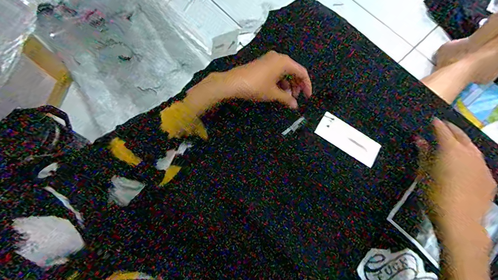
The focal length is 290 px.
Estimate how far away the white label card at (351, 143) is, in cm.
41.5
